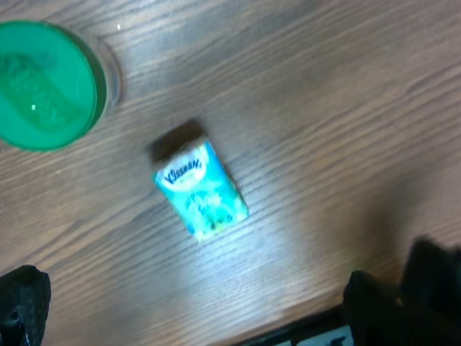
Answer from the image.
Prompt: Knock the green-lidded jar into the mint green plastic pack: which way does the mint green plastic pack go on camera, left or right?
Response: right

Prompt: Reading the picture like a line of English text, which of the green-lidded jar or the mint green plastic pack would you reach first?
Response: the green-lidded jar

Prompt: A laser rangefinder at the camera fires one pulse that strikes both the green-lidded jar and the mint green plastic pack. Does the reflection off the green-lidded jar come back earlier?
Response: yes

